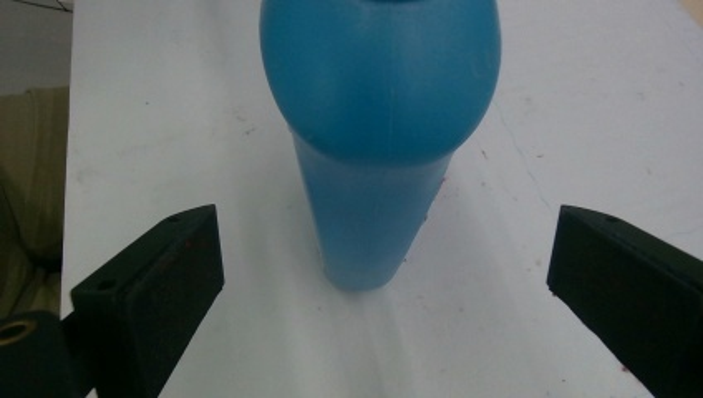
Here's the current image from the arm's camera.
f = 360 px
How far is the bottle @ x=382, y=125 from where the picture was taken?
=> The distance from the camera to the bottle @ x=382, y=125 is 6.8 centimeters.
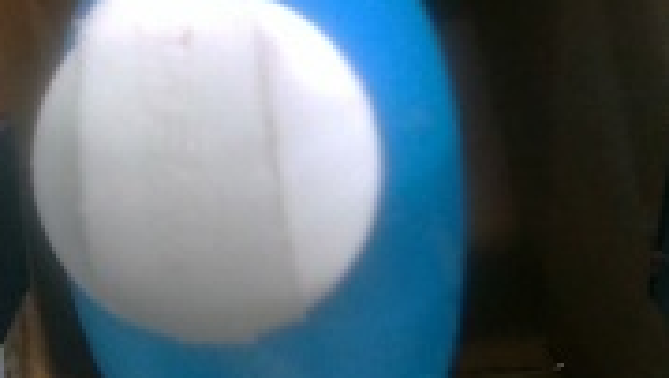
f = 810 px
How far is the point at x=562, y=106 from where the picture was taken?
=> The distance from the camera to the point at x=562, y=106 is 17.4 centimeters.
